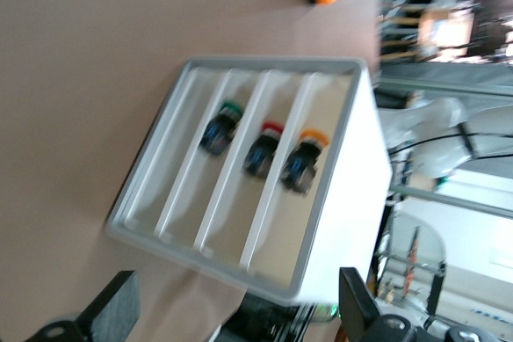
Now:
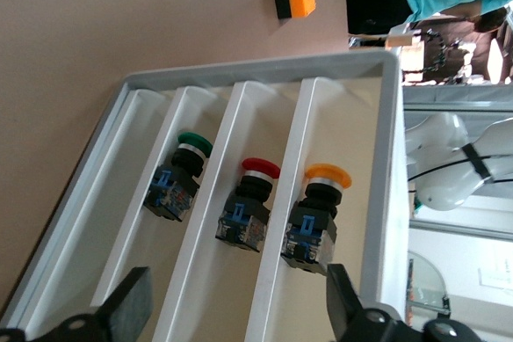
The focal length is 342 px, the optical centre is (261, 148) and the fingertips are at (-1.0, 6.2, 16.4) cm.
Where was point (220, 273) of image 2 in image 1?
[243, 192]
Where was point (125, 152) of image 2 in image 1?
[186, 110]
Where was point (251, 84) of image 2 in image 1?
[273, 72]
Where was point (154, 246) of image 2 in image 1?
[203, 173]
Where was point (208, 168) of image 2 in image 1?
[241, 125]
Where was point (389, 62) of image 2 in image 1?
[356, 68]
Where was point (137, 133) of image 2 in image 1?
[195, 98]
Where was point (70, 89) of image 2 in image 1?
[154, 66]
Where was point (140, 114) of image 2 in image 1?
[198, 85]
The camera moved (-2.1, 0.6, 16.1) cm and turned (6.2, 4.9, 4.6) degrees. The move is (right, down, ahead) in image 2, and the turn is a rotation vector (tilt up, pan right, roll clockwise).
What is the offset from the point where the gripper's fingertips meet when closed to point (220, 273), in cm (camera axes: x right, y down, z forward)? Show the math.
Same point in image 1: (243, 192)
Lens distortion: small
Without the rotation = (243, 192) rotated by (-6.2, -4.9, -4.6) degrees = (218, 233)
Disparity in y = 233 - 273 = -40 px
Pixels from centre = 233 - 148 = 85 px
Depth = (focal length × move down - pixels from centre × move ahead) / disparity = (342 × 0.6 - 85 × 16.1) / (-40) = (205.2 - 1368.5) / (-40) = -1163.3 / (-40) = 29.1 cm
Right of the camera = (x - centre x) × depth / focal length = (220 - 261) × 29.1 / 342 = -3.5 cm
Down from the camera = (y - centre y) × depth / focal length = (273 - 148) × 29.1 / 342 = 10.6 cm
From the fingertips = (right, down, depth) - fingertips = (-3.5, 10.6, 29.1) - (-1.0, 6.2, 16.4) = (-2.5, 4.4, 12.7) cm
Between the fingers? no
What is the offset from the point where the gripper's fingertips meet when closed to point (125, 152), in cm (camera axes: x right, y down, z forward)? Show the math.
Same point in image 1: (186, 110)
Lens distortion: small
Without the rotation = (186, 110) rotated by (-6.2, -4.9, -4.6) degrees = (154, 154)
Disparity in x = 154 - 125 = 29 px
Pixels from centre = 154 - 261 = -107 px
Depth = (focal length × move right - pixels from centre × move ahead) / disparity = (342 × (-2.1) - (-107) × 16.1) / 29 = (-718.2 - (-1722.7)) / 29 = 1004.5 / 29 = 34.6 cm
Right of the camera ≈ -13.9 cm
Down from the camera ≈ 0.4 cm
From the fingertips = (right, down, depth) - fingertips = (-13.9, 0.4, 34.6) - (-1.0, 6.2, 16.4) = (-12.9, -5.8, 18.2) cm
Between the fingers? no
